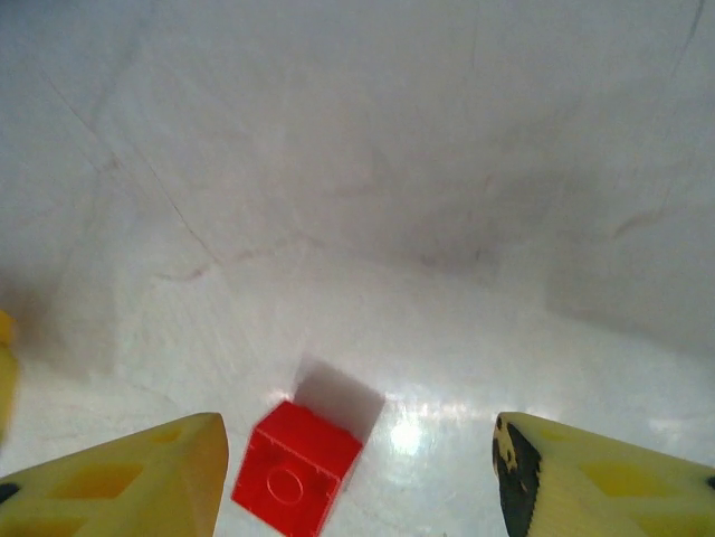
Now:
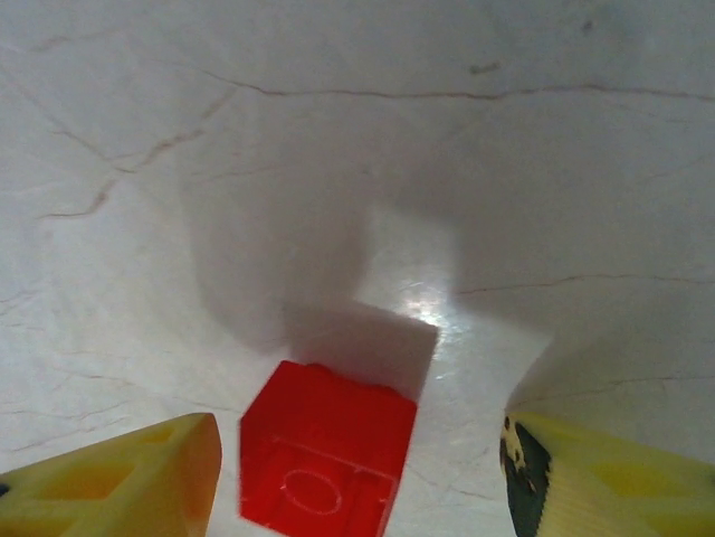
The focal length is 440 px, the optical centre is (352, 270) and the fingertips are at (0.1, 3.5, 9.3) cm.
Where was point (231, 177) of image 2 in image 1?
[282, 283]
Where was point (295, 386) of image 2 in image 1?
[289, 416]
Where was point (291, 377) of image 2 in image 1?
[287, 410]
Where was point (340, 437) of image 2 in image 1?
[310, 450]
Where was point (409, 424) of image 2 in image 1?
[354, 453]
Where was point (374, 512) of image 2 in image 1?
[321, 505]
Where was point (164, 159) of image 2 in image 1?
[245, 262]
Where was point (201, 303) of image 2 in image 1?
[239, 351]
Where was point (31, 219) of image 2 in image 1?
[145, 274]
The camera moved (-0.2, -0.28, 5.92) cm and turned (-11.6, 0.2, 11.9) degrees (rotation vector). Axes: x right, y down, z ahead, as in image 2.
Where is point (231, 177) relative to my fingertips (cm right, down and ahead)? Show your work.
Match in image 1: (282, 283)
Lens distortion: small
Without the rotation = (282, 283) rotated by (11.6, -0.2, -11.9) degrees = (275, 208)
Disparity in x = 275 - 231 = 44 px
Pixels from centre = 275 - 352 = -77 px
Depth = (focal length · move right - pixels from centre · move ahead) / disparity = (440 · (-0.2) - (-77) · 5.92) / 44 = (-88 - (-455.84)) / 44 = 367.84 / 44 = 8.4 cm
Right of the camera = (x - centre x) · depth / focal length = (231 - 352) · 8.4 / 440 = -2.3 cm
Down from the camera = (y - centre y) · depth / focal length = (177 - 270) · 8.4 / 440 = -1.8 cm
From the fingertips = (right, down, depth) - fingertips = (-2.3, -1.8, 8.4) - (0.1, 3.5, 9.3) = (-2.4, -5.3, -0.9) cm
Between the fingers? no
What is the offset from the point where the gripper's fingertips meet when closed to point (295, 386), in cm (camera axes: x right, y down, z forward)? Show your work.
Match in image 1: (289, 416)
Lens distortion: small
Without the rotation = (289, 416) rotated by (11.6, -0.2, -11.9) degrees = (311, 332)
Disparity in y = 332 - 386 = -54 px
Pixels from centre = 332 - 270 = 62 px
Depth = (focal length · move down - pixels from centre · move ahead) / disparity = (440 · (-0.28) - 62 · 5.92) / (-54) = (-123.2 - 367.04) / (-54) = -490.24 / (-54) = 9.1 cm
Right of the camera = (x - centre x) · depth / focal length = (295 - 352) · 9.1 / 440 = -1.2 cm
Down from the camera = (y - centre y) · depth / focal length = (386 - 270) · 9.1 / 440 = 2.4 cm
From the fingertips = (right, down, depth) - fingertips = (-1.2, 2.4, 9.1) - (0.1, 3.5, 9.3) = (-1.3, -1.1, -0.2) cm
Between the fingers? maybe
